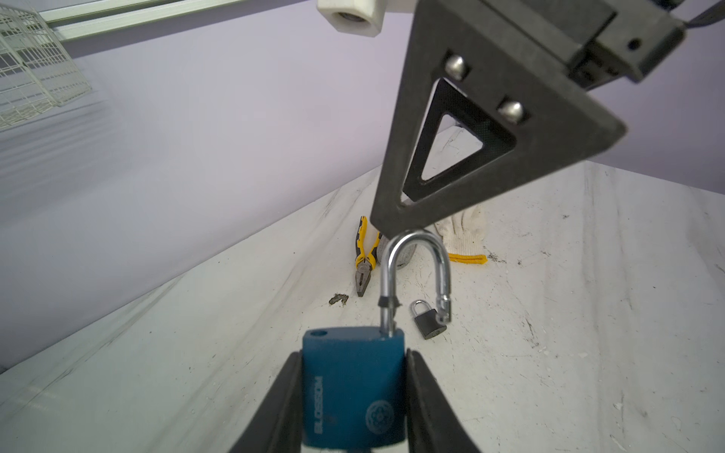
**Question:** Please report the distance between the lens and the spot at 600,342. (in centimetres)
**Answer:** 29.1 centimetres

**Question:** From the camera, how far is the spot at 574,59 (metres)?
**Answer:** 0.068 metres

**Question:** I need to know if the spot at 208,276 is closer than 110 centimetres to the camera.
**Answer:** yes

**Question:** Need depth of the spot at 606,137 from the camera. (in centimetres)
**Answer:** 6.7 centimetres

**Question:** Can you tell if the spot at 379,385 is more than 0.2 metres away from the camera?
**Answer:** no

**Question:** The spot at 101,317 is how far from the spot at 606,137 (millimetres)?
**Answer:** 754 millimetres

